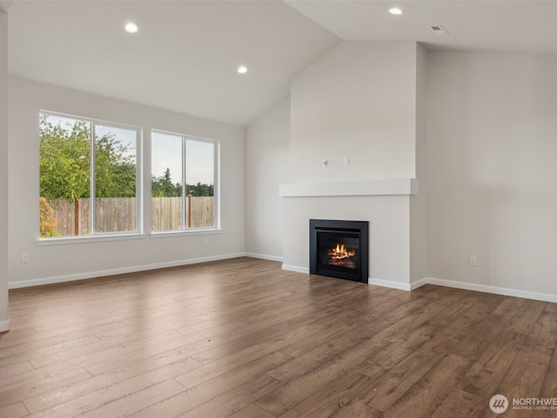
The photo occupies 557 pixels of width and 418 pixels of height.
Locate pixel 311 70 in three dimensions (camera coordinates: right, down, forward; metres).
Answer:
(0.52, -2.18, 5.81)

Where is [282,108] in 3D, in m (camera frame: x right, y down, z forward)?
(0.07, -1.92, 6.99)

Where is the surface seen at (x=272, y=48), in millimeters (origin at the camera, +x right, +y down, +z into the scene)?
(-88, -2312, 5277)

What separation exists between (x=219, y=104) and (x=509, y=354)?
5.51 metres

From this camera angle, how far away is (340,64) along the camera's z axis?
18.0 ft

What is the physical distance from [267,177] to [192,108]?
1938 millimetres

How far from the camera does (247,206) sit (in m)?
7.73

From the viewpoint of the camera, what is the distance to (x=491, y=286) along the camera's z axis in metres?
4.58

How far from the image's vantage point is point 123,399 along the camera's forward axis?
202 centimetres

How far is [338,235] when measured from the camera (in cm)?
548

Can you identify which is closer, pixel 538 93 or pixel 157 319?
pixel 157 319

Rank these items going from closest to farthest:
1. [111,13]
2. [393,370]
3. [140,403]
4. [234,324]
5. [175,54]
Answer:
[140,403], [393,370], [234,324], [111,13], [175,54]

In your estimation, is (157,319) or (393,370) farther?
(157,319)

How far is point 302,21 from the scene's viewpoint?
15.9ft

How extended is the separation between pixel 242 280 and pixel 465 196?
3.18m

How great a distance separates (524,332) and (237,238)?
5.31 m

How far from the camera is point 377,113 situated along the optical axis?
5.10m

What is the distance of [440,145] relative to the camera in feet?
16.2

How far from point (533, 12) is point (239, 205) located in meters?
5.58

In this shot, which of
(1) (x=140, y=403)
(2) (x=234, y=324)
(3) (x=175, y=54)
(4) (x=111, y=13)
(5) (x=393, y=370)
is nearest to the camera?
(1) (x=140, y=403)

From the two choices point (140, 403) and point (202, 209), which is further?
point (202, 209)

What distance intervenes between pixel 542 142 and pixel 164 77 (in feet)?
16.1

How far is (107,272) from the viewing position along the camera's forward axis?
5.54 meters
